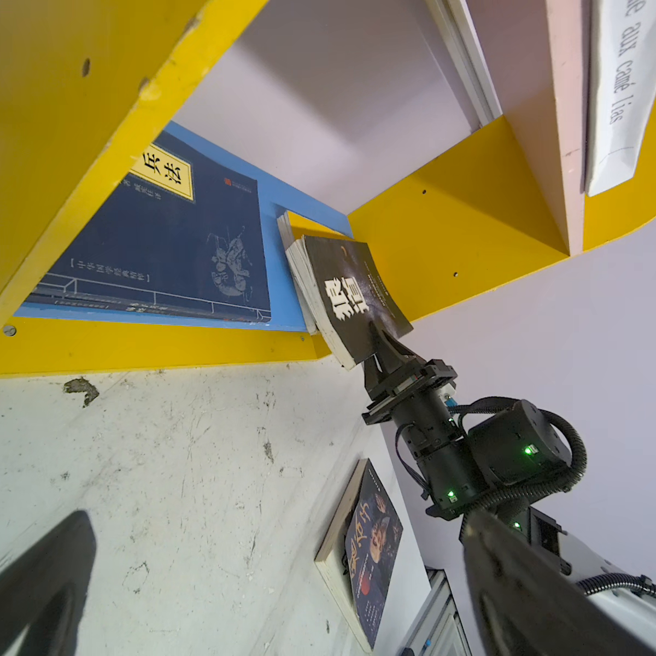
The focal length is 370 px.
The lateral shift required before the jaws line up with the navy book at pixel (167, 251) is 0.079 meters to the left.
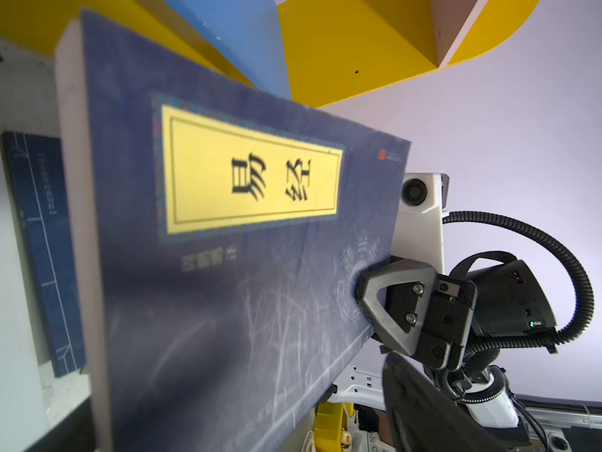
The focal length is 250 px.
The lateral shift required before the jaws line up with the book at pixel (34, 161) is 0.194 meters to the left.
